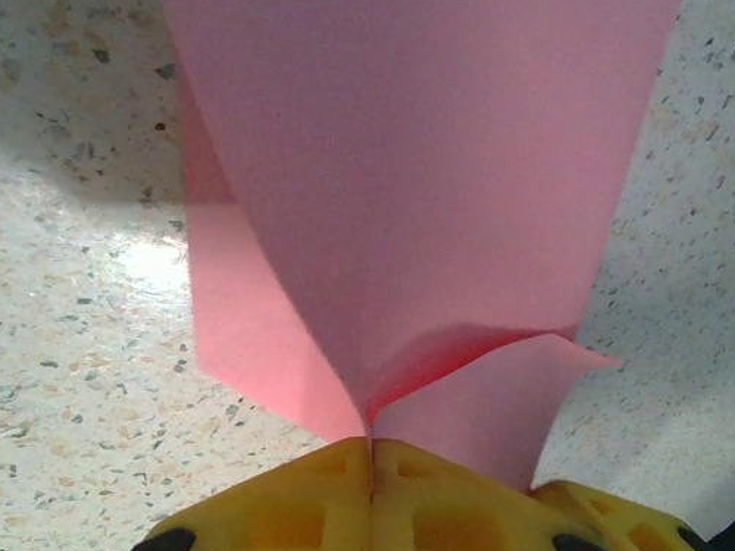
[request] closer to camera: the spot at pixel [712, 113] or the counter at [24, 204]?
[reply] counter at [24, 204]
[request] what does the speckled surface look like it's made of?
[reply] Terrazzo or speckled stone
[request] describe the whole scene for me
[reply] Yellow gripper fingers at the bottom of the view are pinching a folded pink sheet. The sheet lies over a pale speckled surface, with a bright glare spot on the left and some shadow across the top.
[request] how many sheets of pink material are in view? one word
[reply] One
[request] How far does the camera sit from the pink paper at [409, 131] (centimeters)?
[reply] 10.0
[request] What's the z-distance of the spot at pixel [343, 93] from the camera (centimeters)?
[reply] 9.1
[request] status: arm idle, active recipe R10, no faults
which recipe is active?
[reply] The active recipe is R10.
